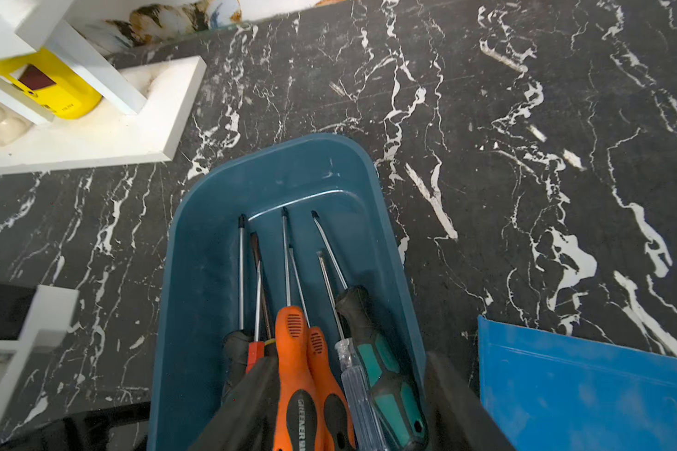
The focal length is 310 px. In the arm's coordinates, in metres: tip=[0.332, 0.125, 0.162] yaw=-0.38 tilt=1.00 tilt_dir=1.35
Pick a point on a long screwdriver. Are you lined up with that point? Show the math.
Long screwdriver: at (391, 384)
Spot straight below the gripper: (397, 380)
Offset right in the picture ~ -0.003 m
Offset up in the picture ~ -0.002 m
Picture right, in the arm's axes = (cos(yaw), sin(yaw)) = (cos(-0.38), sin(-0.38)) = (0.929, -0.371)
Picture up, in the arm's axes = (-sin(yaw), cos(yaw)) = (0.371, 0.929)
Move = offset right * picture right + offset up * picture up = -0.003 * (0.929, -0.371) + (-0.002) * (0.371, 0.929) = (-0.004, -0.001) m
Target = tip + move = (0.332, 0.125) + (-0.004, -0.001) = (0.328, 0.124) m
Length of the move = sqrt((-0.004)**2 + (-0.001)**2) = 0.004 m
Lined up (within 0.02 m)? 0.004 < 0.02, so yes
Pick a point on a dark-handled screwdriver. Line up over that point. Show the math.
Dark-handled screwdriver: at (329, 394)
Spot straight below the gripper: (397, 380)
Offset right in the picture ~ -0.002 m
Offset up in the picture ~ -0.005 m
Picture right, in the arm's axes = (cos(yaw), sin(yaw)) = (cos(-0.38), sin(-0.38)) = (0.929, -0.371)
Picture up, in the arm's axes = (-sin(yaw), cos(yaw)) = (0.371, 0.929)
Move = offset right * picture right + offset up * picture up = -0.002 * (0.929, -0.371) + (-0.005) * (0.371, 0.929) = (-0.004, -0.004) m
Target = tip + move = (0.332, 0.125) + (-0.004, -0.004) = (0.328, 0.121) m
Length of the move = sqrt((-0.004)**2 + (-0.004)**2) = 0.006 m
Lined up before the move (within 0.02 m)? 0.006 < 0.02, so yes
